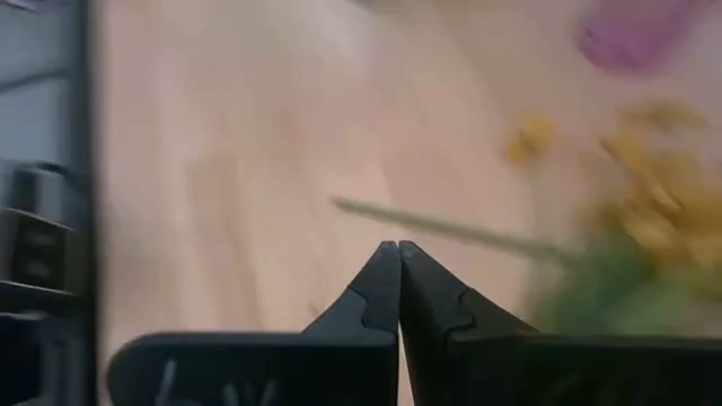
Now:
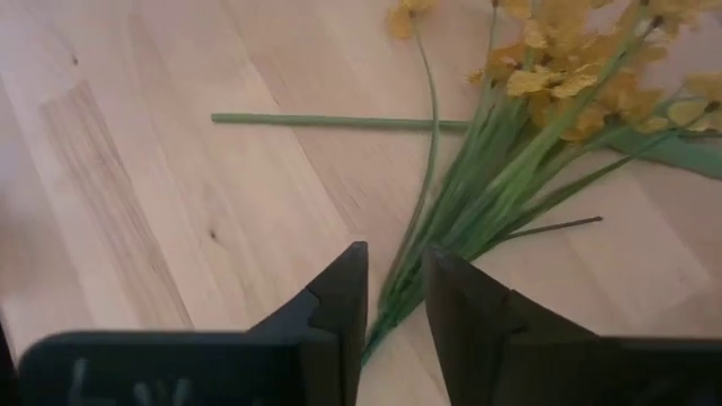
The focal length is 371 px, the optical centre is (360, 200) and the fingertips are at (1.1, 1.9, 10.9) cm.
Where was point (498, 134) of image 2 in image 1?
[609, 268]
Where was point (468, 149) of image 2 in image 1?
[573, 278]
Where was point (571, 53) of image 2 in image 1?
[682, 203]
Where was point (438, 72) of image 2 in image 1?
[547, 199]
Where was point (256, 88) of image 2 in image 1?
[375, 182]
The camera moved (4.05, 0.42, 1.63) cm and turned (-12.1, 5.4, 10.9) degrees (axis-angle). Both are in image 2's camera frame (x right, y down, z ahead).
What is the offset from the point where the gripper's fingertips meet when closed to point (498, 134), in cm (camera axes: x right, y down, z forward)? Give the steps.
In image 1: (609, 268)
Lens distortion: small
With the camera's turn undone = (609, 268) rotated by (12.1, -5.4, -10.9) degrees = (561, 146)
Shift in x = 561 − 498 = 63 px
Pixels from centre = 561 − 360 = 201 px
Depth = (focal length × move right − pixels from centre × move ahead) ÷ shift = (371 × 4.05 − 201 × 1.63) ÷ 63 = (1502.55 − 327.63) ÷ 63 = 1174.92 ÷ 63 = 18.6 cm
Right of the camera = (x − centre x) × depth ÷ focal length = (498 − 360) × 18.6 ÷ 371 = 6.9 cm
Down from the camera = (y − centre y) × depth ÷ focal length = (134 − 200) × 18.6 ÷ 371 = -3.3 cm
Offset = (right, down, depth) − fingertips = (6.9, -3.3, 18.6) − (1.1, 1.9, 10.9) = (5.8, -5.2, 7.7) cm
Would the fingertips close on that exact spot? no
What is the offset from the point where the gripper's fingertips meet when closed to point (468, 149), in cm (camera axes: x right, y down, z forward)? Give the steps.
In image 1: (573, 278)
Lens distortion: small
With the camera's turn undone = (573, 278) rotated by (12.1, -5.4, -10.9) degrees = (530, 161)
Shift in x = 530 − 468 = 62 px
Pixels from centre = 530 − 360 = 170 px
Depth = (focal length × move right − pixels from centre × move ahead) ÷ shift = (371 × 4.05 − 170 × 1.63) ÷ 62 = (1502.55 − 277.1) ÷ 62 = 1225.45 ÷ 62 = 19.8 cm
Right of the camera = (x − centre x) × depth ÷ focal length = (468 − 360) × 19.8 ÷ 371 = 5.8 cm
Down from the camera = (y − centre y) × depth ÷ focal length = (149 − 200) × 19.8 ÷ 371 = -2.7 cm
Offset = (right, down, depth) − fingertips = (5.8, -2.7, 19.8) − (1.1, 1.9, 10.9) = (4.7, -4.6, 8.9) cm
Would the fingertips close on that exact spot? no
